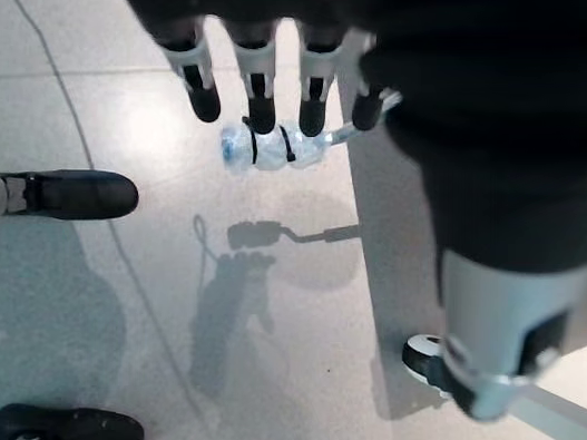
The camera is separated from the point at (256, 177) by 572 mm.
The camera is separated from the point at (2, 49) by 496 mm.
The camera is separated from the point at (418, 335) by 636 mm.
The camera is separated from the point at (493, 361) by 122 mm.
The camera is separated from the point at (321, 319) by 594 mm.
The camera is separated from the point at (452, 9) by 67 mm.
